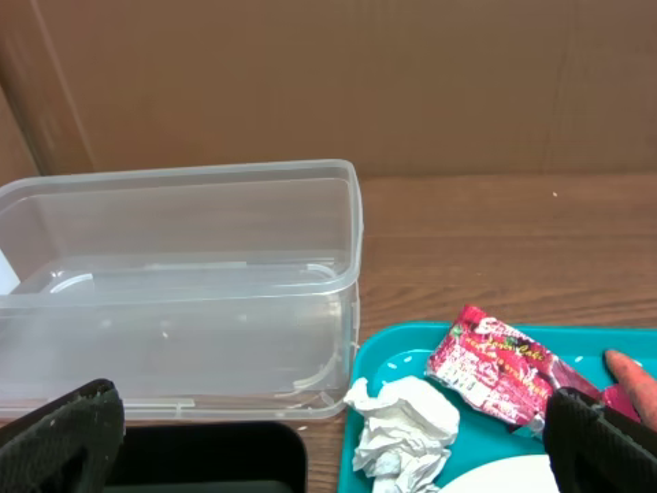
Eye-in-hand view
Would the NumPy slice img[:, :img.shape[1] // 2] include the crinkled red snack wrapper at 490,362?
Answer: No.
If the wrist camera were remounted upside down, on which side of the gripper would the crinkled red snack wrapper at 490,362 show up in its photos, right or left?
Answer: Left.
